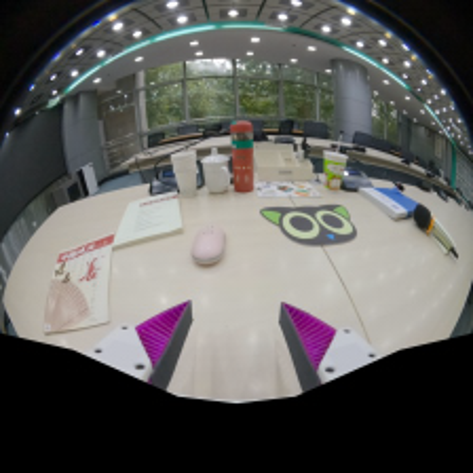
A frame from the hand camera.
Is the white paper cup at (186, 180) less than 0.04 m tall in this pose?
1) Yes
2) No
2
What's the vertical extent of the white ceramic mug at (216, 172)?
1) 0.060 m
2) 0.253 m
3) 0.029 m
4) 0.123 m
4
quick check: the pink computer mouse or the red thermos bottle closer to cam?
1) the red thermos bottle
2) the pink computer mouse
2
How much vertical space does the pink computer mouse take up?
0.028 m.
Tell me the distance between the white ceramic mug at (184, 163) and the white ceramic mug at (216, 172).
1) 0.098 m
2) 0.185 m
1
